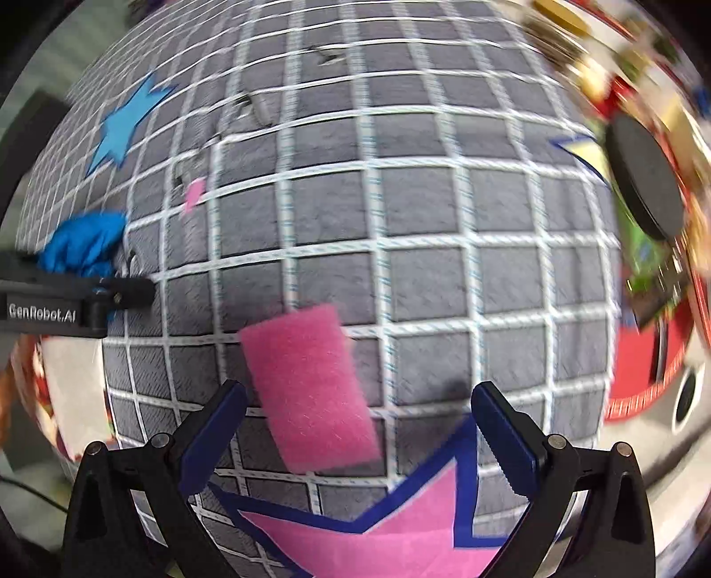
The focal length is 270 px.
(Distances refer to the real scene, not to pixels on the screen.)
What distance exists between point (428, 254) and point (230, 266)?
0.121 metres

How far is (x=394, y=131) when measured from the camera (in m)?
0.150

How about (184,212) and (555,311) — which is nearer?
(555,311)

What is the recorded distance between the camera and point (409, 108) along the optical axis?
0.149 m

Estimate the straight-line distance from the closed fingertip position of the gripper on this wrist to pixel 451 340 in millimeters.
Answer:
55

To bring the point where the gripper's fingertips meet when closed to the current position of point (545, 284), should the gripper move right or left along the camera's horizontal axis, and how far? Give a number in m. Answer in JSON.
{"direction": "right", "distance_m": 0.113}

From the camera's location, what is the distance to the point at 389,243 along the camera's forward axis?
5.88 inches

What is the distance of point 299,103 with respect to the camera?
155 millimetres

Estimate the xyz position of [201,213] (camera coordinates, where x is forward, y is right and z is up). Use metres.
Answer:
(0.162, -0.109, 0.063)

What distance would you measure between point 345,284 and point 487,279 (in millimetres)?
81

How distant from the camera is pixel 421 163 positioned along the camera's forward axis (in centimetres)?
14.8

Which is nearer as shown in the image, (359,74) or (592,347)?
(592,347)

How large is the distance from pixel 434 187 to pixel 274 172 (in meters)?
0.101

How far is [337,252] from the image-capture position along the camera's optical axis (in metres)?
0.152

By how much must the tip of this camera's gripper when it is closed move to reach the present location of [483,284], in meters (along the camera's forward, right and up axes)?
(0.014, 0.070, 0.047)

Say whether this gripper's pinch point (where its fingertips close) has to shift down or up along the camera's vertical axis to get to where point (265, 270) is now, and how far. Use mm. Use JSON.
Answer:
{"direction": "up", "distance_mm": 56}

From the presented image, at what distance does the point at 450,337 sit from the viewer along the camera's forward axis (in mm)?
145

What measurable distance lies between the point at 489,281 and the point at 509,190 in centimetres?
6.1

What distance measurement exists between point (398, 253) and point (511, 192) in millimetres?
84

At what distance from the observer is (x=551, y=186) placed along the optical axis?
0.449ft

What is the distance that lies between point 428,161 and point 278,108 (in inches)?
4.53

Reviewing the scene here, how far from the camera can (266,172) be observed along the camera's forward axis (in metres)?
0.158

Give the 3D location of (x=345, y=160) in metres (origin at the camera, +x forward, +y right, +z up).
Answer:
(0.153, -0.008, 0.088)

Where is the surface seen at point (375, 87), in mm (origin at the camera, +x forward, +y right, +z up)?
(151, 12, 155)
